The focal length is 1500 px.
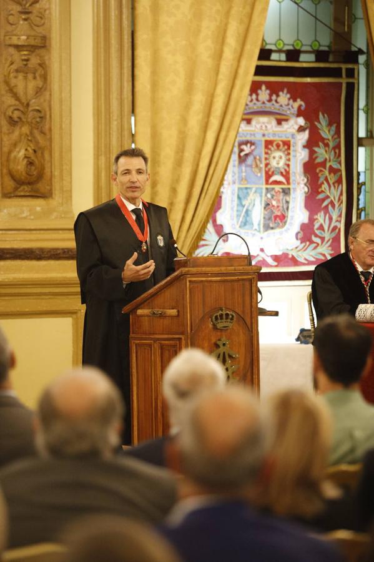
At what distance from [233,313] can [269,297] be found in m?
5.43

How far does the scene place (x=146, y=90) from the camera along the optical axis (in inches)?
423

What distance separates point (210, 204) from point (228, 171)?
66.5 inches

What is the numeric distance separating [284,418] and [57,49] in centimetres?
752

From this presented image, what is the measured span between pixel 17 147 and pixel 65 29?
89 cm

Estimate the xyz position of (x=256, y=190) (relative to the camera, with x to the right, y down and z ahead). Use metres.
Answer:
(0.60, -0.77, 12.84)

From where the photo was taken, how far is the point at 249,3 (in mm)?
11063

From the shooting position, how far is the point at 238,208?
42.0 ft

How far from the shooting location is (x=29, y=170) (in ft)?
34.2

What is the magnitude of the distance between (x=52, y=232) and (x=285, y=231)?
9.98 feet

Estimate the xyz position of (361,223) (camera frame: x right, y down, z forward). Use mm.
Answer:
(1101, -360, 9445)

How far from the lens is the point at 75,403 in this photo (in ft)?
9.97

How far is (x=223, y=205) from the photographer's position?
12.7m

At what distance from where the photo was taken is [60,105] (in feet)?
34.3

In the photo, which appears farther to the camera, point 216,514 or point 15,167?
point 15,167

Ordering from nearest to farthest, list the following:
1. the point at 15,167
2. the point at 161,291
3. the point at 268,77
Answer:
1. the point at 161,291
2. the point at 15,167
3. the point at 268,77

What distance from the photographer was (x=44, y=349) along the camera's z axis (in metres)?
10.4

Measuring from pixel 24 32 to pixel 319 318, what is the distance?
9.33 ft

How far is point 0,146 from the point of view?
10349 mm

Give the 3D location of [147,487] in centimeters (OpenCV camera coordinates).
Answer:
(-8, 43, 315)

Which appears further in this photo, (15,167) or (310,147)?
(310,147)

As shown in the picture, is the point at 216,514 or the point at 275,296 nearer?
the point at 216,514

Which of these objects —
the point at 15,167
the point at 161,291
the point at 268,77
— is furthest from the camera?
the point at 268,77
